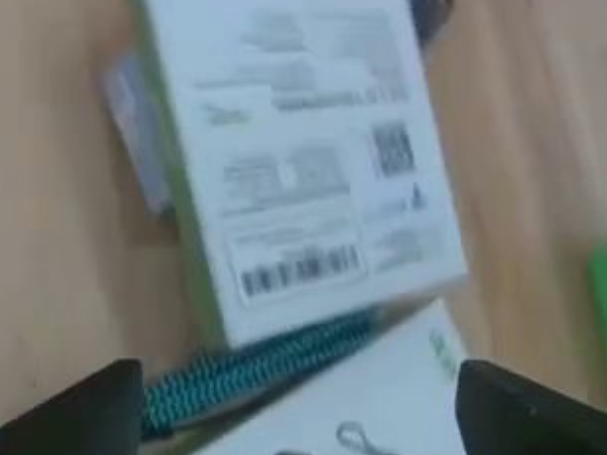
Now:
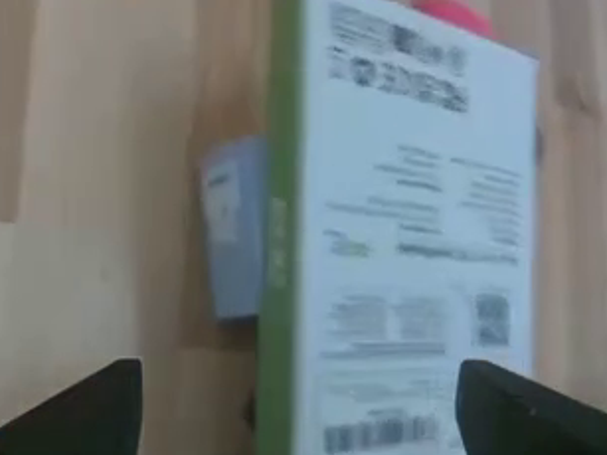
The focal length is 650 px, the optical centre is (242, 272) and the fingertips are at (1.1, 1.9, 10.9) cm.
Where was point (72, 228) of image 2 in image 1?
[4, 170]
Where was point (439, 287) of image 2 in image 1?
[329, 134]
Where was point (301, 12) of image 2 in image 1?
out of view
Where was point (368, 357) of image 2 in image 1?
[270, 207]
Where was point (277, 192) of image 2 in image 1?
[152, 89]
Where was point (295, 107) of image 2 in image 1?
[145, 9]
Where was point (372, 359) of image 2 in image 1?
[274, 209]
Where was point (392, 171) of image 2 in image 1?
[252, 42]
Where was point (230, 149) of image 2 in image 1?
[118, 66]
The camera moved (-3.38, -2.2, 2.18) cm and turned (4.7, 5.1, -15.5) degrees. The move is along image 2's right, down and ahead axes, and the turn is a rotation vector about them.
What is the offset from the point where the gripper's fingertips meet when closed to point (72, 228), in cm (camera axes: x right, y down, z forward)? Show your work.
In image 1: (4, 170)
Lens distortion: small
With the camera's turn undone = (4, 170) rotated by (-4.7, -5.1, 15.5) degrees = (-29, 152)
Parallax in x = -29 - 72 = -101 px
Pixels from centre = -29 - 242 = -271 px
Depth = (focal length * move right - pixels from centre * move ahead) / parallax = (650 * (-3.38) - (-271) * 2.18) / (-101) = (-2197 - (-590.78)) / (-101) = -1606.22 / (-101) = 15.9 cm
Right of the camera = (x - centre x) * depth / focal length = (72 - 242) * 15.9 / 650 = -4.2 cm
Down from the camera = (y - centre y) * depth / focal length = (228 - 272) * 15.9 / 650 = -1.1 cm
Offset = (right, down, depth) - fingertips = (-4.2, -1.1, 15.9) - (1.1, 1.9, 10.9) = (-5.3, -3.0, 5.0) cm
Between the fingers? no
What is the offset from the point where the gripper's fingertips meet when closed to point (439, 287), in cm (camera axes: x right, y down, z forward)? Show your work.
In image 1: (329, 134)
Lens distortion: small
With the camera's turn undone = (329, 134) rotated by (-4.7, -5.1, 15.5) degrees = (296, 209)
Parallax in x = 296 - 439 = -143 px
Pixels from centre = 296 - 242 = 54 px
Depth = (focal length * move right - pixels from centre * move ahead) / parallax = (650 * (-3.38) - 54 * 2.18) / (-143) = (-2197 - 117.72) / (-143) = -2314.72 / (-143) = 16.2 cm
Right of the camera = (x - centre x) * depth / focal length = (439 - 242) * 16.2 / 650 = 4.9 cm
Down from the camera = (y - centre y) * depth / focal length = (287 - 272) * 16.2 / 650 = 0.4 cm
Offset = (right, down, depth) - fingertips = (4.9, 0.4, 16.2) - (1.1, 1.9, 10.9) = (3.8, -1.5, 5.3) cm
Between the fingers? no
